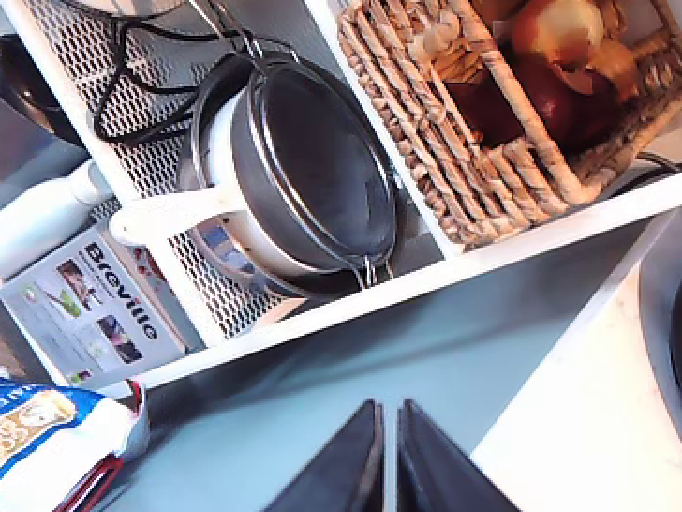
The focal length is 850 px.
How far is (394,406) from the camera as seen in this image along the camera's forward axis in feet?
2.08

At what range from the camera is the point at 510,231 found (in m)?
0.57

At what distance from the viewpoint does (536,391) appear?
0.49 meters

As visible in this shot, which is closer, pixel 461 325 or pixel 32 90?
pixel 461 325

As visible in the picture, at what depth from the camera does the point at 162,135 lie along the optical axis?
87.4 centimetres

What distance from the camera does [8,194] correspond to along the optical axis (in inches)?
40.73

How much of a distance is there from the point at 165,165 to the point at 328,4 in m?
0.34

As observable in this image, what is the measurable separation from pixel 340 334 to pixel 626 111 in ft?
1.40

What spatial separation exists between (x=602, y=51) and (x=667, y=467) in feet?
1.07

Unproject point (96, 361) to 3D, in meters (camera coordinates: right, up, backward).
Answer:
(-0.288, -0.124, -1.023)

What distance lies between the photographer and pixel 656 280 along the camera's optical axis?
608 mm

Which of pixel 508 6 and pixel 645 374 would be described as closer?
pixel 645 374

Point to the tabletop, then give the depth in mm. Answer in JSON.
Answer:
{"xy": [589, 432], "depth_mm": 499}

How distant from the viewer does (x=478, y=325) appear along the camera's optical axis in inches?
27.63

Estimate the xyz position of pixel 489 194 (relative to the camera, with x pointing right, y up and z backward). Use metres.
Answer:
(0.099, 0.041, -0.560)

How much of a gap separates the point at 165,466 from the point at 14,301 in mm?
338

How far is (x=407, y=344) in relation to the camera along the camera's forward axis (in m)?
0.77

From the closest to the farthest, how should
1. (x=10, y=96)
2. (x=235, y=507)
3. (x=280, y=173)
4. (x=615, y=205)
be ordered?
(x=615, y=205) < (x=235, y=507) < (x=280, y=173) < (x=10, y=96)
